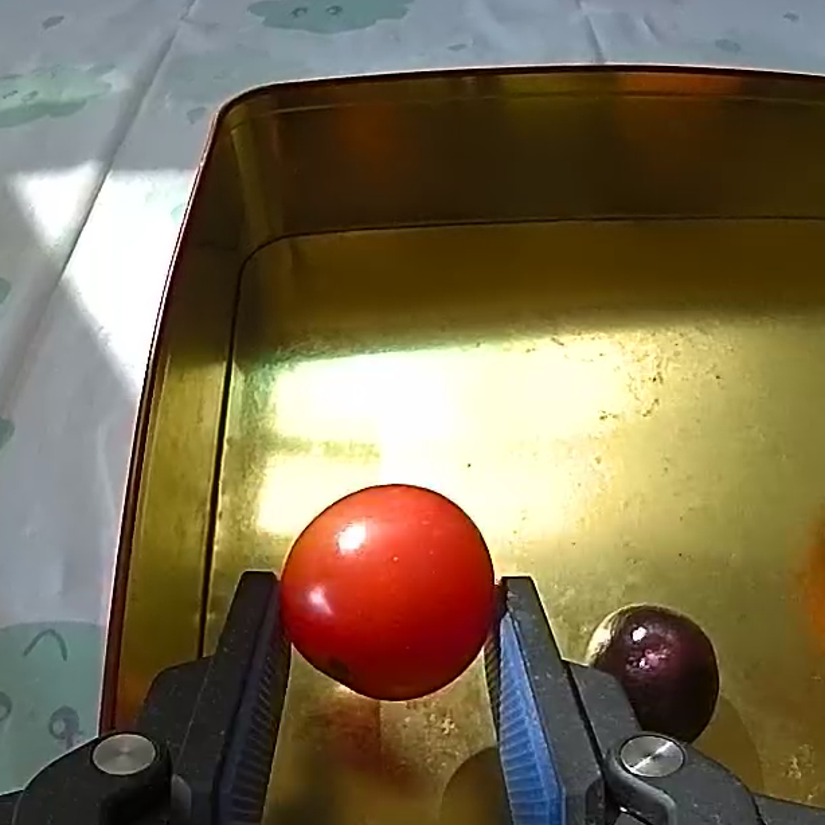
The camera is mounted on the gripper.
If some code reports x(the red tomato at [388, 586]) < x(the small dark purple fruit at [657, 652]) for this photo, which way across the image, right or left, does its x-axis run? right
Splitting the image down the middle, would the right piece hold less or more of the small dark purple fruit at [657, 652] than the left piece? more
